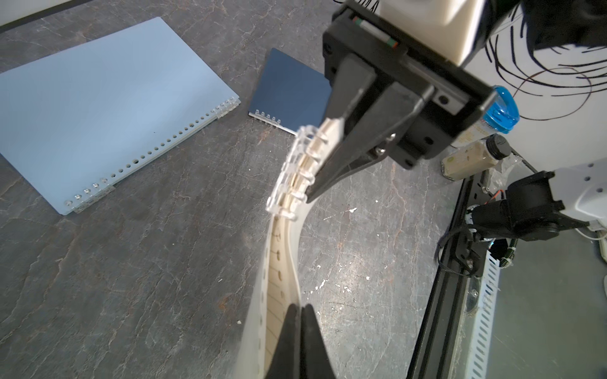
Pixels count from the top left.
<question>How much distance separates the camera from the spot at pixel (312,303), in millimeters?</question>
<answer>Approximately 296mm.</answer>
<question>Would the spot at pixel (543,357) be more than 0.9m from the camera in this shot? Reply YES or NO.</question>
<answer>NO</answer>
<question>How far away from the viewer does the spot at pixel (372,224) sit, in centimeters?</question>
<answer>About 36.7cm from the camera.</answer>
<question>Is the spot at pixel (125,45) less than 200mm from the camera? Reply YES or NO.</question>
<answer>NO</answer>
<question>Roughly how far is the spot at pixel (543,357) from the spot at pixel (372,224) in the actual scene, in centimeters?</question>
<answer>roughly 40.8cm</answer>
